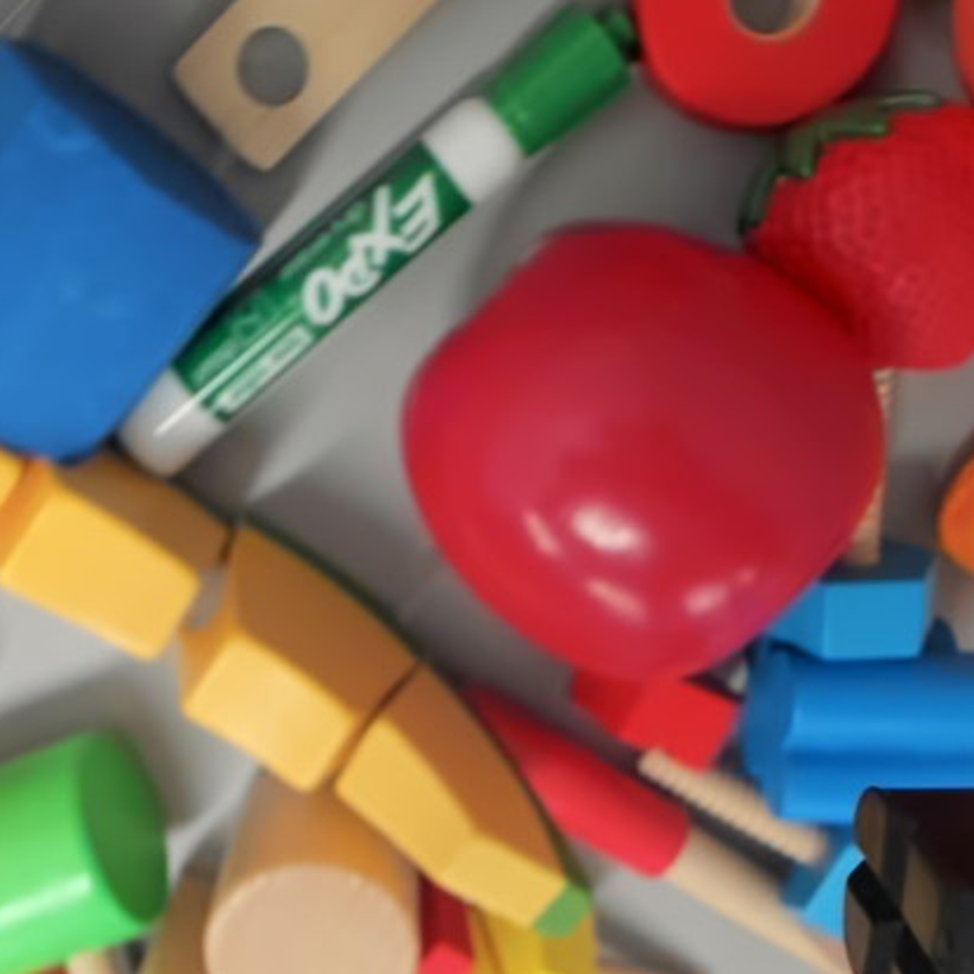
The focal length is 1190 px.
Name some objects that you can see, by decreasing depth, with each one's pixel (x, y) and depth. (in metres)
natural wooden cylinder: [728, 799]; 0.265 m
blue wooden block: [817, 895]; 0.254 m
natural wooden cylinder: [864, 550]; 0.239 m
blue wooden block: [883, 611]; 0.231 m
green Expo marker: [580, 62]; 0.213 m
red toy apple: [648, 442]; 0.180 m

